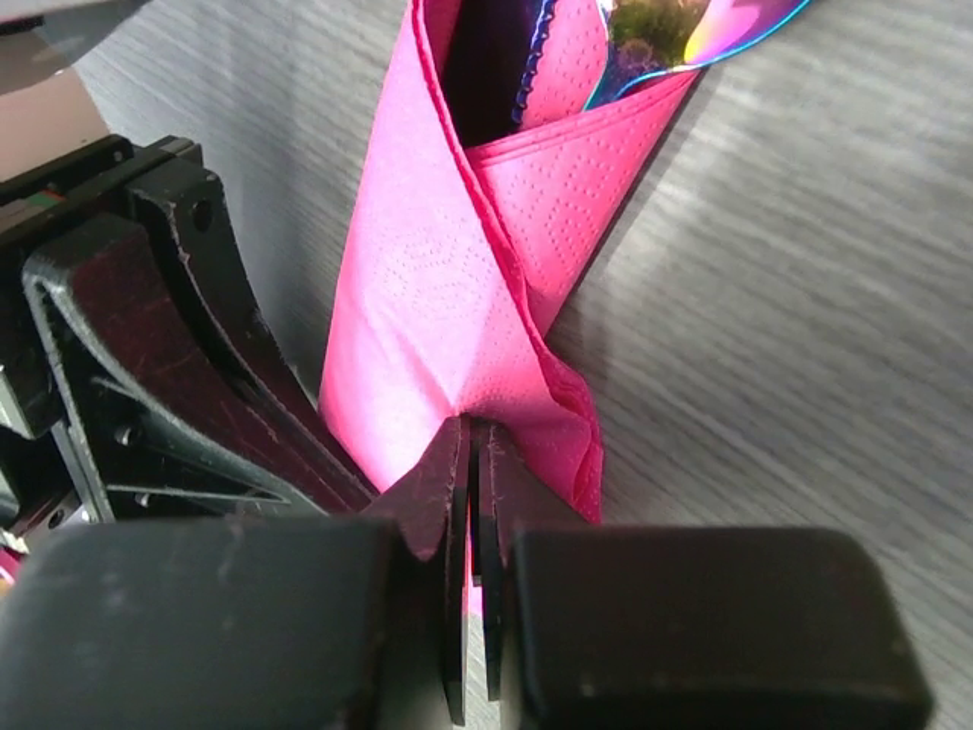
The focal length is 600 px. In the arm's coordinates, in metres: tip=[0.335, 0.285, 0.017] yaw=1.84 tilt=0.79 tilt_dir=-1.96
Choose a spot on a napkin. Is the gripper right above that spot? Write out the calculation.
Napkin: at (472, 244)
Where the gripper would land: (489, 428)
Offset right in the picture ≈ 0.007 m, after correcting for the viewing angle (in raw pixels, the point is left of the landing spot)
Offset up in the picture ≈ 0.051 m
Picture right, in the arm's axes = (cos(yaw), sin(yaw)) = (cos(1.84), sin(1.84)) = (-0.266, 0.964)
Picture up, in the arm's axes = (-sin(yaw), cos(yaw)) = (-0.964, -0.266)
Move = offset right × picture right + offset up × picture up = 0.007 × (-0.266, 0.964) + 0.051 × (-0.964, -0.266) = (-0.051, -0.007) m
New position = tip + move = (0.335, 0.285) + (-0.051, -0.007) = (0.284, 0.278) m
Distance to move = √((-0.051)² + (-0.007)²) = 0.051 m
Lined up (within 0.02 m)? 0.051 ≥ 0.02, so no
